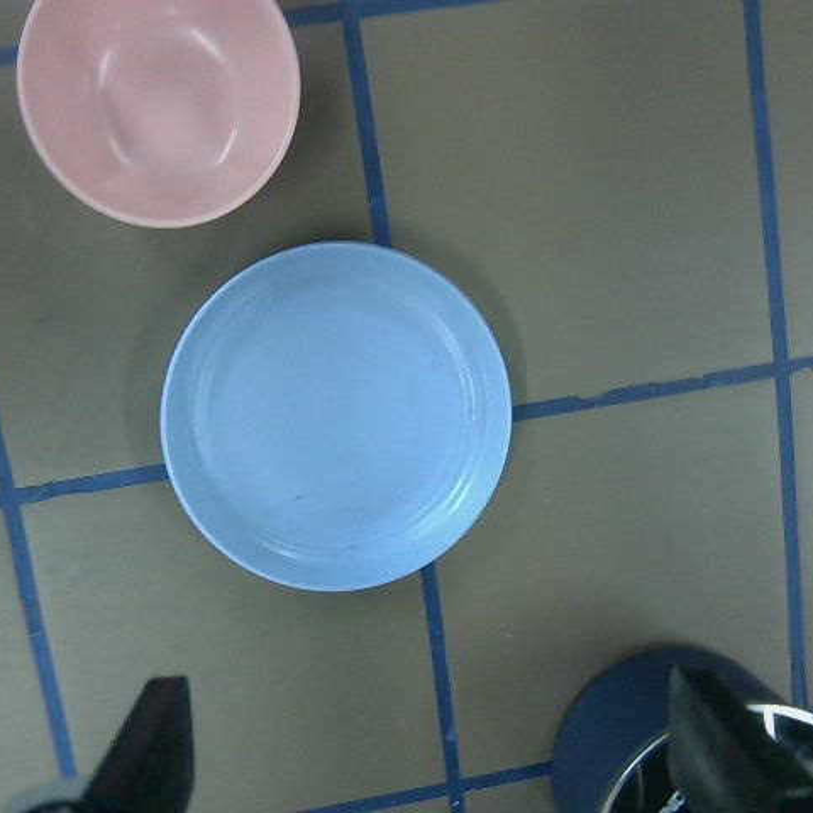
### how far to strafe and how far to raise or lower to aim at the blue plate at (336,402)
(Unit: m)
0.032 m to the left, 0.026 m up

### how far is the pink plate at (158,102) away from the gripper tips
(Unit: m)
0.373 m

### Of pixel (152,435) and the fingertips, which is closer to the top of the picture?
Pixel (152,435)

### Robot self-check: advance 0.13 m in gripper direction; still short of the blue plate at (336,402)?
Yes

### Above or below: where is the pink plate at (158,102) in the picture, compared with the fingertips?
Above

